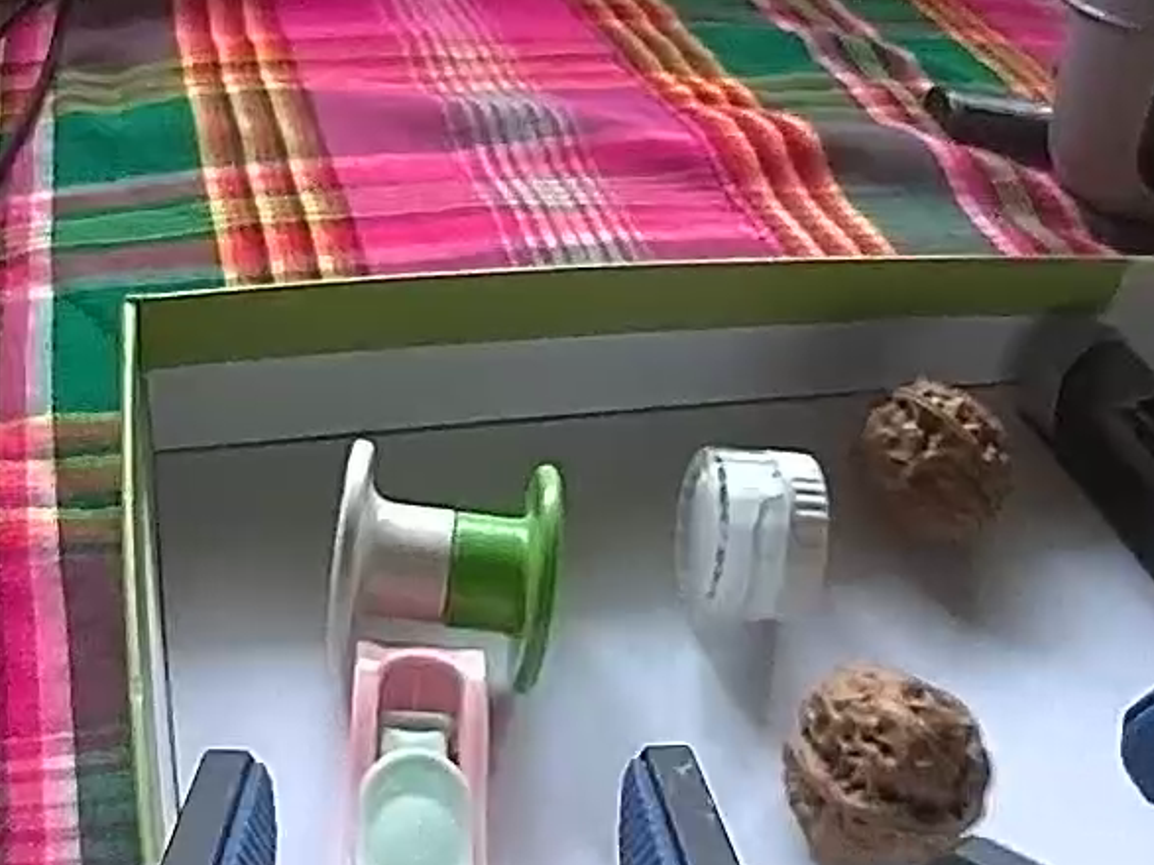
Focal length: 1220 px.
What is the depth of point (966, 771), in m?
0.150
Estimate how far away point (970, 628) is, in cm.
20.0
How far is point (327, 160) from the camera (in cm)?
28.3
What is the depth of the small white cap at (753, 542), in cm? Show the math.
Actual size: about 2.9 cm
Edges: (753, 449), (753, 635)
Size in pixels = 635 - 449 = 186 px
Depth = focal length * actual size / size in pixels = 1220 * 2.9 / 186 = 19.0 cm
